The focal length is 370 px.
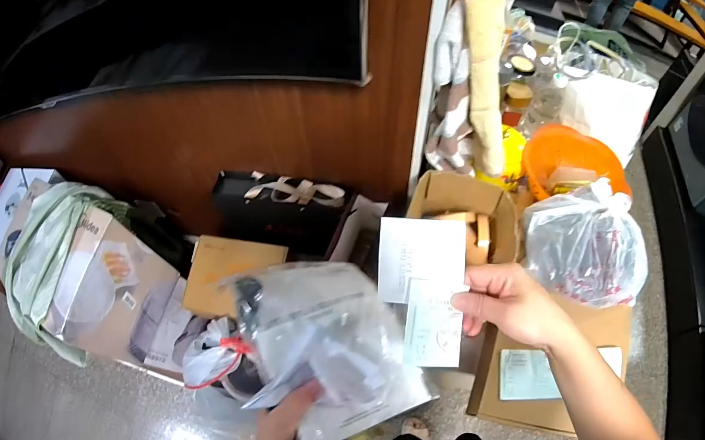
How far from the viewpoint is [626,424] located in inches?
9.16

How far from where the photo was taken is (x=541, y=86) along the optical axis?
27.38 inches

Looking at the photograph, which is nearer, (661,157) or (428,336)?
(428,336)

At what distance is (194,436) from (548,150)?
1.556m

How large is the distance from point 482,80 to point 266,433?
462 millimetres

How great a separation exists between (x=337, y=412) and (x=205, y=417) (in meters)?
0.466

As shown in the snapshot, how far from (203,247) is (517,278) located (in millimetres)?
679

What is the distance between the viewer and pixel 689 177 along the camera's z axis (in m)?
1.194

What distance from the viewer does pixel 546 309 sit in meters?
0.273

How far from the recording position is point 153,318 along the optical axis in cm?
76.0

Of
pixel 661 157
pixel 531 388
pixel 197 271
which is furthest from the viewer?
pixel 661 157

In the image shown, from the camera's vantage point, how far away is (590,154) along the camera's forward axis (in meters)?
0.661

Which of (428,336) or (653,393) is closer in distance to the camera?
(428,336)

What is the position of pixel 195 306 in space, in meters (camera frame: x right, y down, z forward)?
(-0.350, 0.174, 0.740)

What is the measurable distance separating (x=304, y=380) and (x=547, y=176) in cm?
67.2

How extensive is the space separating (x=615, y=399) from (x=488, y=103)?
14.73 inches

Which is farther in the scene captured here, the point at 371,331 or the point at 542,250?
the point at 542,250

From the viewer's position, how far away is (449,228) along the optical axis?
1.068 feet

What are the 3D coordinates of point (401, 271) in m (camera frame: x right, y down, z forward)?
(0.044, 0.046, 0.326)

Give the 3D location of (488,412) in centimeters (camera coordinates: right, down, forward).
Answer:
(19.7, 28.5, 46.4)

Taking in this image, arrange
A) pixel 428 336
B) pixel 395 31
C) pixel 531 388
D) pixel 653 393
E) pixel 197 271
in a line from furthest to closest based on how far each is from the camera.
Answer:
pixel 653 393 > pixel 197 271 > pixel 531 388 > pixel 395 31 > pixel 428 336

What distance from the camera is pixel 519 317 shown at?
0.900 feet

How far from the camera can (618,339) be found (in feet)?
1.578
